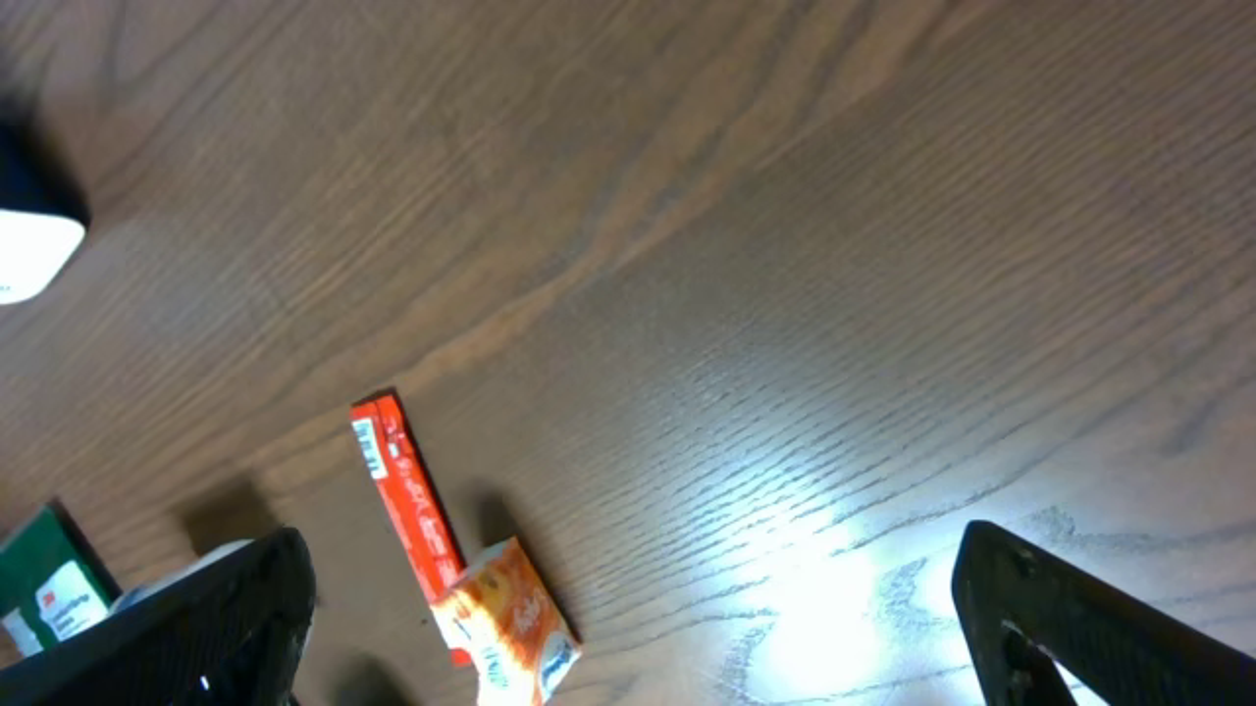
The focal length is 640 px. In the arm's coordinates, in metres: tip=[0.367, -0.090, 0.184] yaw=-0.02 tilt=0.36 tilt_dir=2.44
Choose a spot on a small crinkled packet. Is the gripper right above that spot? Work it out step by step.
Small crinkled packet: pixel (499, 618)
Going straight down, the gripper lands at: (751, 345)
Error right in the picture ≈ -0.106 m
Error up in the picture ≈ -0.130 m
Picture right, in the arm's axes = (cos(yaw), sin(yaw)) = (cos(-0.02), sin(-0.02)) = (1.000, -0.020)
Picture up, in the arm's axes = (-sin(yaw), cos(yaw)) = (0.020, 1.000)
Move = error right · picture right + error up · picture up = -0.106 · (1.000, -0.020) + (-0.130) · (0.020, 1.000) = (-0.109, -0.128) m
Goal = tip + move = (0.367, -0.090) + (-0.109, -0.128) = (0.258, -0.218) m
Distance to move = √((-0.109)² + (-0.128)²) = 0.168 m
Lined up (within 0.02 m)? 0.168 ≥ 0.02, so no
